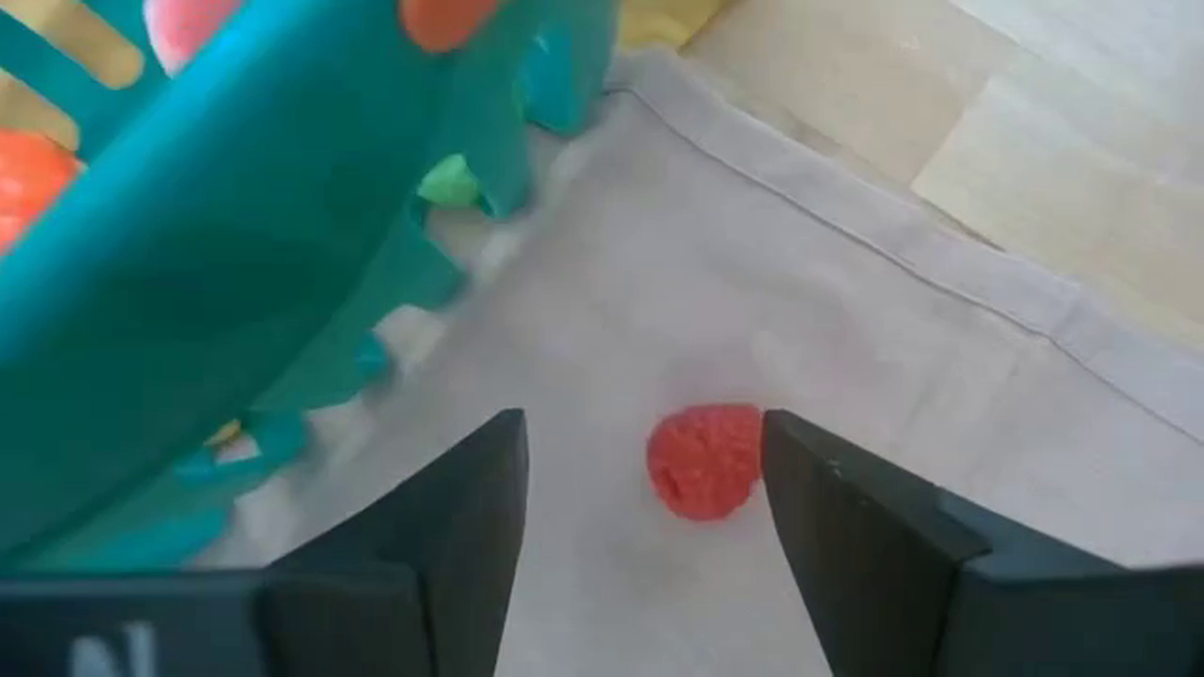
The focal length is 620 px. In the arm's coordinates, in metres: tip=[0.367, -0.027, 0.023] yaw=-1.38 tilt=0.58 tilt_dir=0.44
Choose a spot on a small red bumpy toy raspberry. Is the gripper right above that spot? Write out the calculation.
Small red bumpy toy raspberry: pixel (706, 461)
Going straight down, the gripper lands at: (669, 447)
Offset right in the image ≈ 0.007 m
Offset up in the image ≈ -0.003 m
Image right, in the arm's axes = (cos(yaw), sin(yaw)) = (cos(-1.38), sin(-1.38)) = (0.190, -0.982)
Image up, in the arm's axes = (-sin(yaw), cos(yaw)) = (0.982, 0.190)
Move = offset right × image right + offset up × image up = 0.007 × (0.190, -0.982) + (-0.003) × (0.982, 0.190) = (-0.002, -0.007) m
Goal = tip + move = (0.367, -0.027) + (-0.002, -0.007) = (0.365, -0.034) m
Length of the move = √((-0.002)² + (-0.007)²) = 0.007 m
Lined up (within 0.02 m)? 0.007 < 0.02, so yes
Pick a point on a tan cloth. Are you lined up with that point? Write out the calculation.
Tan cloth: pixel (866, 283)
Going straight down, the gripper lands at: (669, 447)
Offset right in the image ≈ 0.046 m
Offset up in the image ≈ 0.037 m
Image right, in the arm's axes = (cos(yaw), sin(yaw)) = (cos(-1.38), sin(-1.38)) = (0.190, -0.982)
Image up, in the arm's axes = (-sin(yaw), cos(yaw)) = (0.982, 0.190)
Move = offset right × image right + offset up × image up = 0.046 × (0.190, -0.982) + 0.037 × (0.982, 0.190) = (0.045, -0.038) m
Goal = tip + move = (0.367, -0.027) + (0.045, -0.038) = (0.412, -0.065) m
Length of the move = √(0.045² + (-0.038)²) = 0.059 m
Lined up (within 0.02 m)? 0.059 ≥ 0.02, so no
